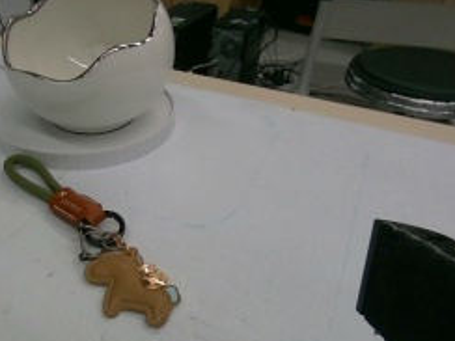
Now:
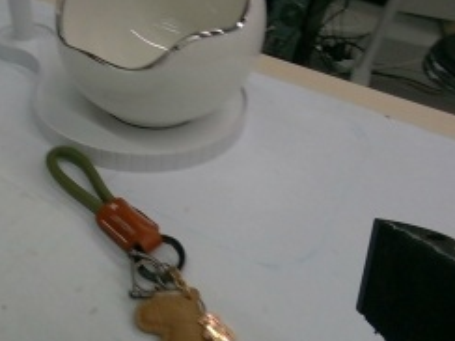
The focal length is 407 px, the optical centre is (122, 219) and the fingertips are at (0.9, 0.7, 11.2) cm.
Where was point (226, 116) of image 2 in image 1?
[155, 117]
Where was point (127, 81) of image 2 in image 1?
[65, 92]
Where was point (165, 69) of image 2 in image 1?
[93, 78]
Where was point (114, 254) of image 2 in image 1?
[65, 231]
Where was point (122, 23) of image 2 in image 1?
[61, 52]
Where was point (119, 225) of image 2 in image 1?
[68, 206]
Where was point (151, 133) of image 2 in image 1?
[93, 137]
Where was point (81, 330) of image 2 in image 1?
[40, 290]
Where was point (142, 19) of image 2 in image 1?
[77, 47]
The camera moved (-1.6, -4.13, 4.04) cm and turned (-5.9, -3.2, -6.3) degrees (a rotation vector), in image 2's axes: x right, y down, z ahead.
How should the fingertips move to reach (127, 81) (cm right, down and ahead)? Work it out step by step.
Same point in image 1: (65, 92)
Lens distortion: small
Corrected for the turn = (65, 92) rotated by (5.9, 3.2, 6.3) degrees = (103, 41)
Disparity in y = 41 - 81 = -40 px
Pixels from centre = 41 - 219 = -178 px
Depth = (focal length * move down - pixels from centre * move ahead) / disparity = (407 * (-4.13) - (-178) * 4.04) / (-40) = (-1680.91 - (-719.12)) / (-40) = -961.79 / (-40) = 24.0 cm
Right of the camera = (x - centre x) * depth / focal length = (127 - 122) * 24.0 / 407 = 0.3 cm
Down from the camera = (y - centre y) * depth / focal length = (81 - 219) * 24.0 / 407 = -8.1 cm
From the fingertips = (right, down, depth) - fingertips = (0.3, -8.1, 24.0) - (0.9, 0.7, 11.2) = (-0.6, -8.8, 12.8) cm
Between the fingers? no
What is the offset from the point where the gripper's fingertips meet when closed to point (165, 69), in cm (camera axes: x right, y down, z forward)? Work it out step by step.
Same point in image 1: (93, 78)
Lens distortion: small
Corrected for the turn = (93, 78) rotated by (5.9, 3.2, 6.3) degrees = (134, 28)
Disparity in y = 28 - 69 = -41 px
Pixels from centre = 28 - 219 = -191 px
Depth = (focal length * move down - pixels from centre * move ahead) / disparity = (407 * (-4.13) - (-191) * 4.04) / (-41) = (-1680.91 - (-771.64)) / (-41) = -909.27 / (-41) = 22.2 cm
Right of the camera = (x - centre x) * depth / focal length = (165 - 122) * 22.2 / 407 = 2.3 cm
Down from the camera = (y - centre y) * depth / focal length = (69 - 219) * 22.2 / 407 = -8.2 cm
From the fingertips = (right, down, depth) - fingertips = (2.3, -8.2, 22.2) - (0.9, 0.7, 11.2) = (1.4, -8.9, 11.0) cm
Between the fingers? no
